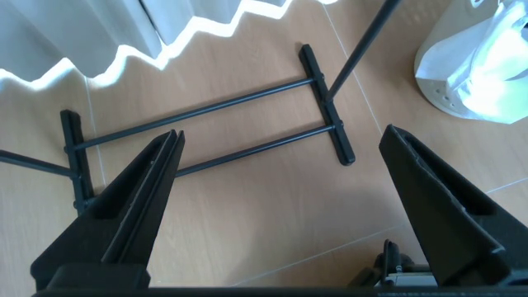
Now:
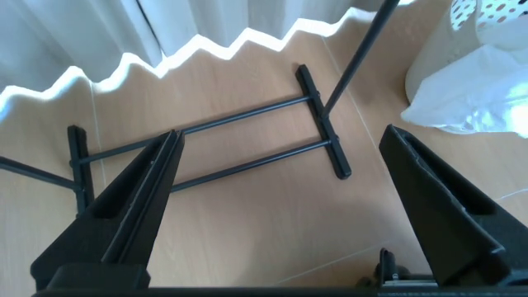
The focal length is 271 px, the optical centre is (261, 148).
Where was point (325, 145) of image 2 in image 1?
[329, 130]
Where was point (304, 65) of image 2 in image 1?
[307, 45]
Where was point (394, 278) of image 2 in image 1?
[398, 270]
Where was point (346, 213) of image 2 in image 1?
[349, 200]
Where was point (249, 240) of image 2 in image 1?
[250, 227]
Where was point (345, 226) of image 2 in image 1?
[347, 213]
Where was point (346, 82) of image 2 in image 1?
[352, 64]
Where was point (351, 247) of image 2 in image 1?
[354, 234]
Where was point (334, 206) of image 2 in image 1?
[337, 193]
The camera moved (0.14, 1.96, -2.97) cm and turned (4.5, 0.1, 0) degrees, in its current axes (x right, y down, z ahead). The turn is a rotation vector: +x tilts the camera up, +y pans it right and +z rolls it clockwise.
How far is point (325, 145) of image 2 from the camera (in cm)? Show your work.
In image 1: (329, 130)
Lens distortion: small
Corrected for the turn = (329, 130) rotated by (-4.5, -0.1, 0) degrees = (328, 151)
Shift in y = 151 - 145 = 6 px, too small to triangulate
Estimated depth ~ 85.3 cm
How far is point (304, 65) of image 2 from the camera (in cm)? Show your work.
In image 1: (307, 45)
Lens distortion: small
Corrected for the turn = (307, 45) rotated by (-4.5, -0.1, 0) degrees = (305, 69)
Shift in y = 69 - 65 = 4 px, too small to triangulate
Estimated depth ~ 92.2 cm
